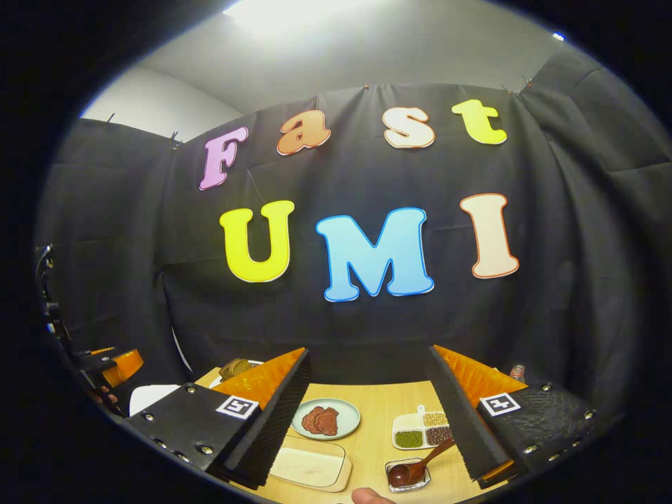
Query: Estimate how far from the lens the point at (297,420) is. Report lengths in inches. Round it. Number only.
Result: 19
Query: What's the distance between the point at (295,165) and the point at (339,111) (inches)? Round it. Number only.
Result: 13
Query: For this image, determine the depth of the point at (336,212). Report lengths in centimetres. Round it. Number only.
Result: 73
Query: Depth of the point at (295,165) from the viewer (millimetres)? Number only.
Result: 783
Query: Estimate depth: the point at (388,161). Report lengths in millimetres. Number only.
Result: 714
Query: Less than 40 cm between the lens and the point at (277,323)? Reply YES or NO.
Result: NO.
